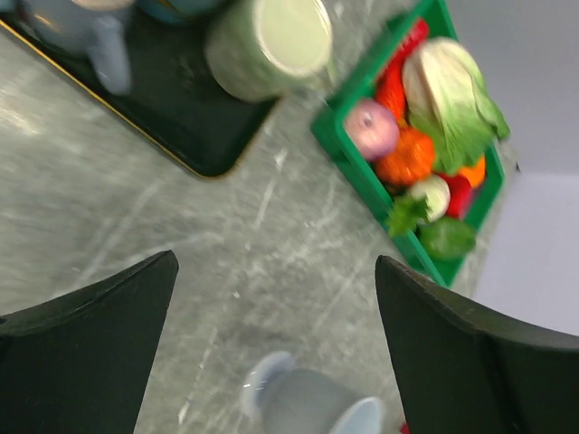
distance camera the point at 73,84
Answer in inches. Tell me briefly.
That's 10.9 inches.
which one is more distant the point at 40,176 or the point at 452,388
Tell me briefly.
I think the point at 40,176.
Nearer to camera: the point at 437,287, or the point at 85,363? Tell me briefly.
Closer: the point at 85,363
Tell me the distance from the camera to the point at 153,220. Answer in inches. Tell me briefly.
Estimated at 13.0 inches.
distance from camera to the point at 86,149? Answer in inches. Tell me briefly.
11.4 inches, roughly.
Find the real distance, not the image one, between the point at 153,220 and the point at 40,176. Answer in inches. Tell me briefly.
3.7 inches or so.
